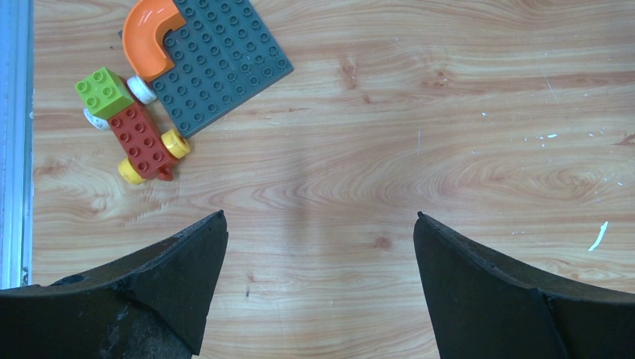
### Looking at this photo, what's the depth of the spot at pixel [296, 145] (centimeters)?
Approximately 32.0 centimeters.

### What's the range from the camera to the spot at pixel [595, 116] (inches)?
Approximately 12.5 inches.

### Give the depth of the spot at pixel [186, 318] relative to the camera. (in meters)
Approximately 0.104 meters.

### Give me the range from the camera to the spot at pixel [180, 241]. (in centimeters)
Approximately 10.3 centimeters.

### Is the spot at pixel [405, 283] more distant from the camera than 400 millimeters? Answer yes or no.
No.

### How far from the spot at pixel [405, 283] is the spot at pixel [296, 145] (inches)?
Approximately 6.7 inches.

